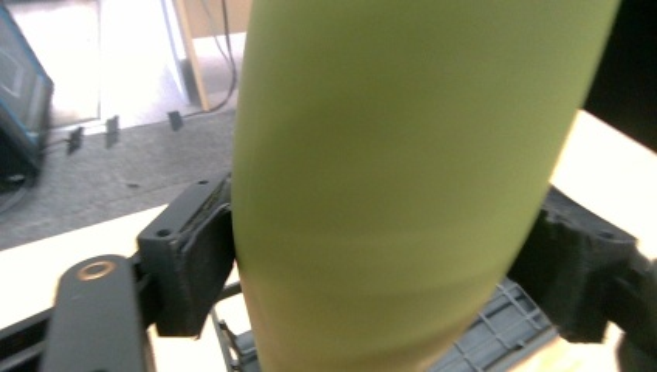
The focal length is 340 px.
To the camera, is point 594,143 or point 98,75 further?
point 98,75

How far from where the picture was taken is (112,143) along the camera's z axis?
4.458ft

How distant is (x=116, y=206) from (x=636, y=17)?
165.9cm

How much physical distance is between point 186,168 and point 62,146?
53.4 centimetres

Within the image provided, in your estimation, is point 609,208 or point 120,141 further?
point 120,141

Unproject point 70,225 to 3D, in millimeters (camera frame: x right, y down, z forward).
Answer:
(-840, 127, 1084)

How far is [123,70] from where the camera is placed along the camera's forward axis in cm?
174.9

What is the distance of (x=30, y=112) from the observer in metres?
1.29

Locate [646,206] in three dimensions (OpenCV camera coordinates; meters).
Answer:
(0.344, 0.022, 0.361)

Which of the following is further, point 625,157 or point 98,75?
point 98,75

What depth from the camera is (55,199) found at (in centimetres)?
115.5

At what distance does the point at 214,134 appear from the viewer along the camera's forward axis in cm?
142.3

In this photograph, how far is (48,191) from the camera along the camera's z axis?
117.4cm

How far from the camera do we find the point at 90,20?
2.13 m

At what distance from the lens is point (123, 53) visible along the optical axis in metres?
1.87

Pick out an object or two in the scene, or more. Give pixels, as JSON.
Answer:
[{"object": "green bottle", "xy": [403, 186]}]

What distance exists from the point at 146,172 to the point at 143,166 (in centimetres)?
3.9

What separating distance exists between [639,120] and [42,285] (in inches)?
53.22
